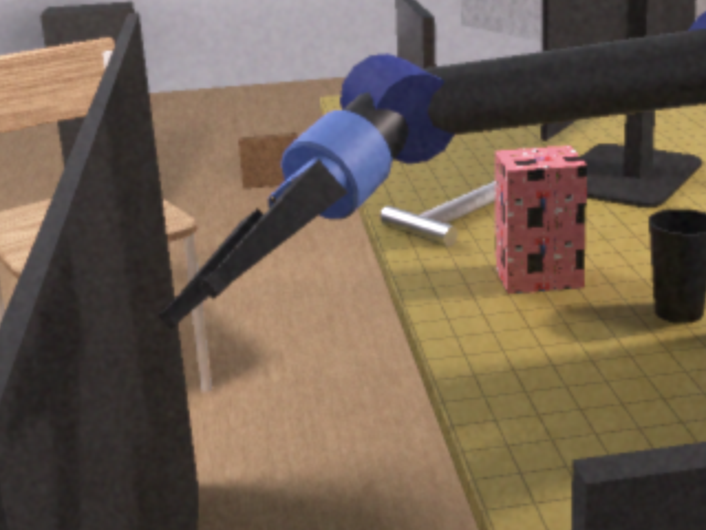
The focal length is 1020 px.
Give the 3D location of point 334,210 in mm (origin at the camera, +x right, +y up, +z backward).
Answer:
(-15, 44, -816)

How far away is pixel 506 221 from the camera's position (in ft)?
3.695

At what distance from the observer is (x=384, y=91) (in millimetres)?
830

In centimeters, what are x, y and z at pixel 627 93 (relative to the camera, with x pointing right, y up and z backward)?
(21.9, 13.6, -80.3)

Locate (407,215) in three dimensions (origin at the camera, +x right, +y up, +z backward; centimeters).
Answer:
(7.0, 6.5, -132.1)

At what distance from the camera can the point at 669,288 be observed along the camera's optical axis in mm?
1058

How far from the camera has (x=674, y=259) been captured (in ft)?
3.408

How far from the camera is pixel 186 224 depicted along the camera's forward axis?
2.464 m

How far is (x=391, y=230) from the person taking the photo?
52.90 inches

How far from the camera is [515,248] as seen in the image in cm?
113.4

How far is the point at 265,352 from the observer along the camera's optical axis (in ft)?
9.251

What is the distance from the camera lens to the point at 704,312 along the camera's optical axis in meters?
1.093
